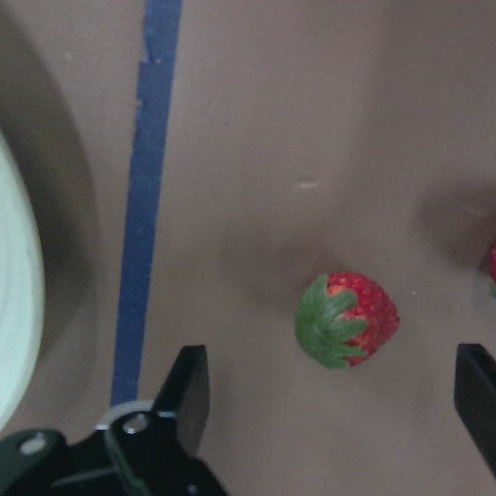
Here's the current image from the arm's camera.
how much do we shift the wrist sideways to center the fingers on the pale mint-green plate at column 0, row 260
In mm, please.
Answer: left: 97
